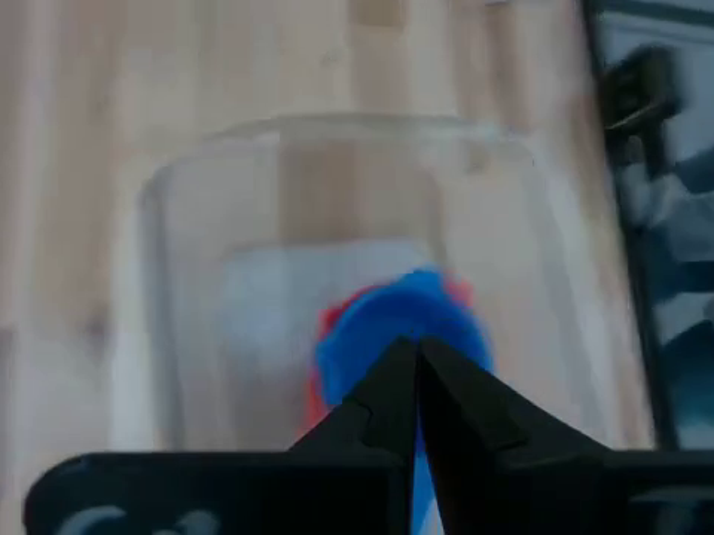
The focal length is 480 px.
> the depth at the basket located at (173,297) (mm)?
258
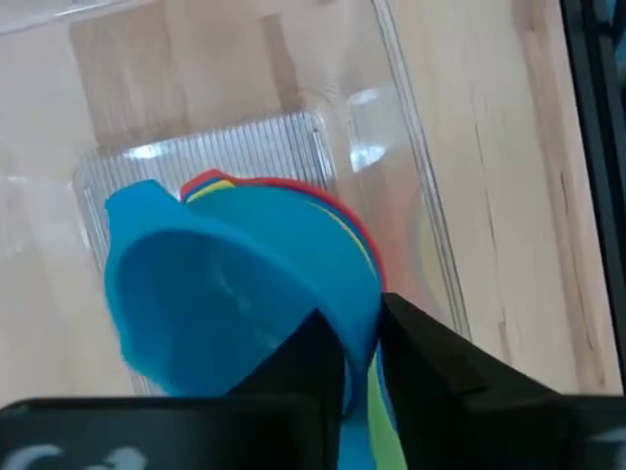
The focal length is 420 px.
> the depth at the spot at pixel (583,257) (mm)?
209
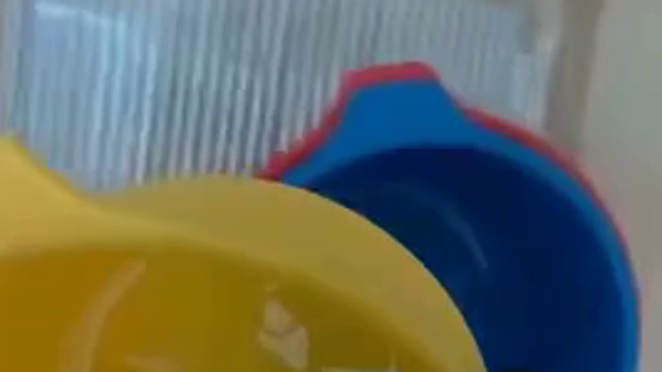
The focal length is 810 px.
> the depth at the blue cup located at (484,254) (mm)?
176
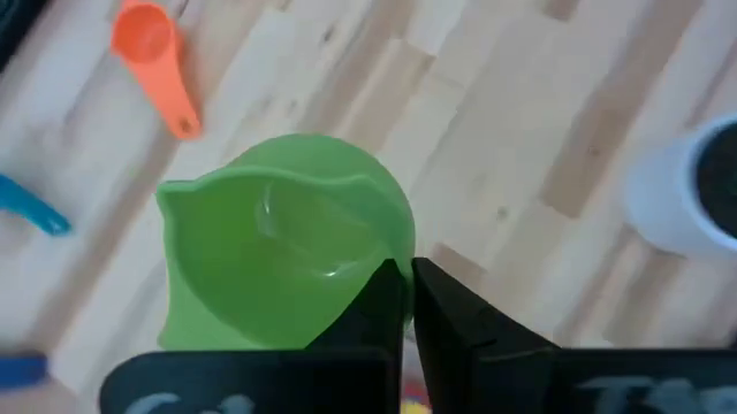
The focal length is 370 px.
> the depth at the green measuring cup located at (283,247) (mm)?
143
